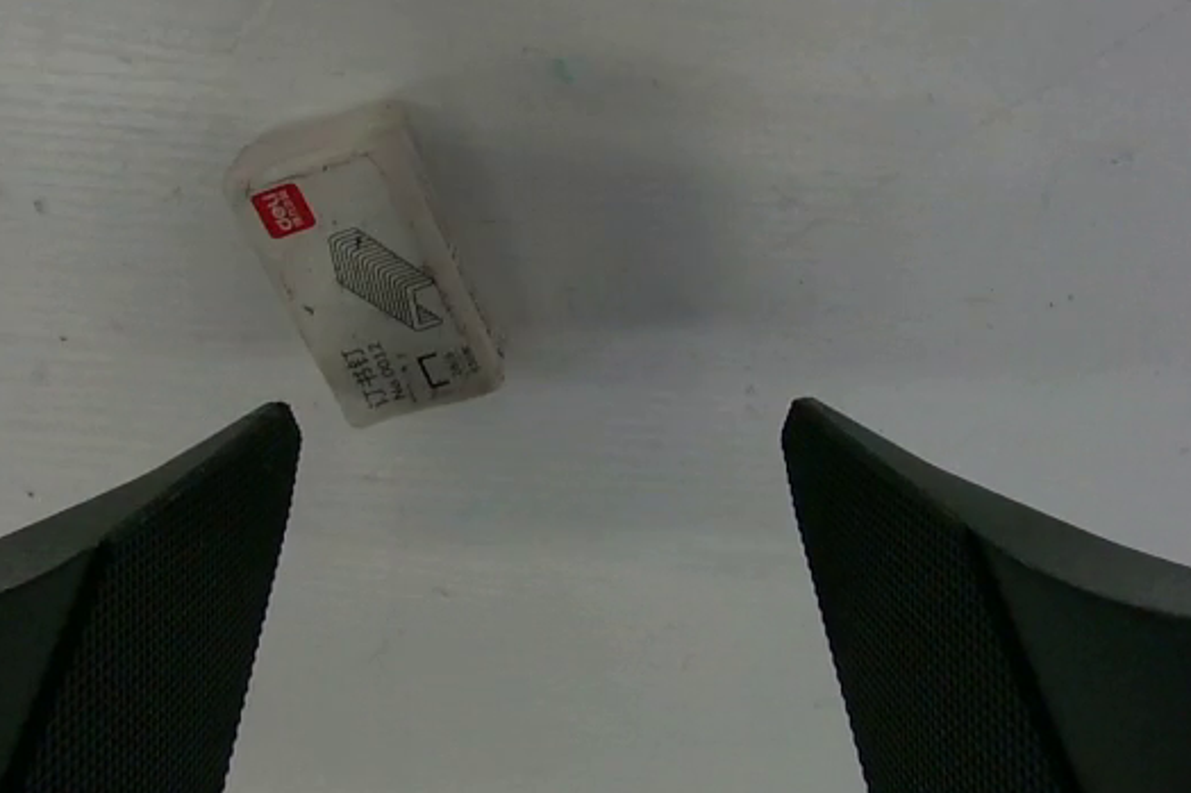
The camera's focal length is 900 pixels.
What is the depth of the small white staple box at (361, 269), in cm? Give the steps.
Physical span: about 5.4 cm
Edge pixels: (302, 123), (418, 407)
Span in pixels = sqrt((418 - 302)^2 + (407 - 123)^2) = 307 px
Depth = focal length * physical span / span in pixels = 900 * 5.4 / 307 = 15.8 cm
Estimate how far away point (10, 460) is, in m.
0.186
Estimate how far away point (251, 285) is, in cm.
17.0
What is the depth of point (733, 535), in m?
0.203
